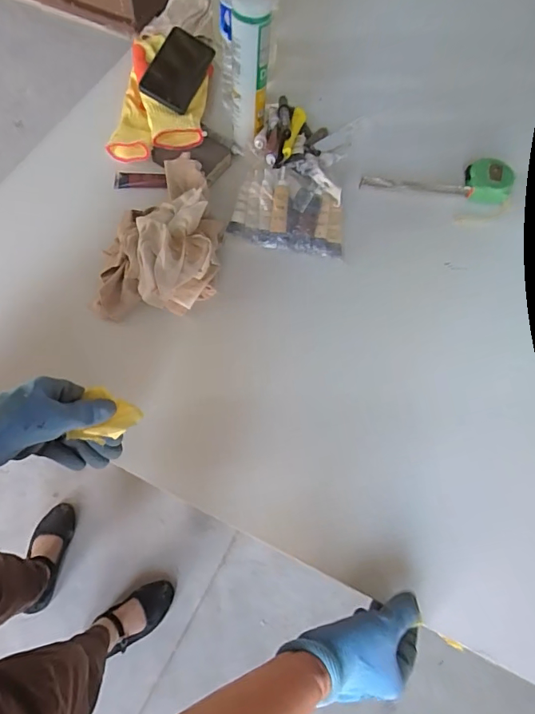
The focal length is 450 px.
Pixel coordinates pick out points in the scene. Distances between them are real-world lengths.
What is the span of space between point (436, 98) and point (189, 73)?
443 mm

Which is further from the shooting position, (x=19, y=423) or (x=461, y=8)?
(x=461, y=8)

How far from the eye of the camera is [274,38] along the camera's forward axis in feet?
2.666

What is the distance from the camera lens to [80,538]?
1.218 m

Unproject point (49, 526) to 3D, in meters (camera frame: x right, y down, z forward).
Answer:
(-0.572, 0.445, 1.189)

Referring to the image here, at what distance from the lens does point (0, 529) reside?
1.232 m

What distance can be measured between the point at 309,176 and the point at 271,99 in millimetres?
246

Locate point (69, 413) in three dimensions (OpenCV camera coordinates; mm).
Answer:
(-180, 51, 412)

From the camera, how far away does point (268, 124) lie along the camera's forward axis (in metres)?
0.689

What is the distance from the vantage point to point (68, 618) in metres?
1.138

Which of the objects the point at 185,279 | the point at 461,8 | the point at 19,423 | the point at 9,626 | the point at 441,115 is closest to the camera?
the point at 19,423

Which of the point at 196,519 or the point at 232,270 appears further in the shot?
the point at 196,519

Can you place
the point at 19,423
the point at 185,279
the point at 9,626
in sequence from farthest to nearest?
the point at 9,626
the point at 185,279
the point at 19,423

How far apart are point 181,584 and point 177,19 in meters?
1.254

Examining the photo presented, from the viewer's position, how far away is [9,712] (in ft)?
1.577

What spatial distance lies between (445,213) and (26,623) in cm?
130.6

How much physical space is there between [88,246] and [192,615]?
949 millimetres

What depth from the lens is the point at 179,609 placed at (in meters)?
1.147

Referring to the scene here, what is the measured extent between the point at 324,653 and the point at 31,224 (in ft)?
2.131

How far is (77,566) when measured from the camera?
46.86 inches

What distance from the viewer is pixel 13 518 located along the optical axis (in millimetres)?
1246

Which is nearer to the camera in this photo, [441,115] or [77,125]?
[77,125]

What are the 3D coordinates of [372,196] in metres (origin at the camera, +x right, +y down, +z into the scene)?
(0.159, -0.242, 0.685)
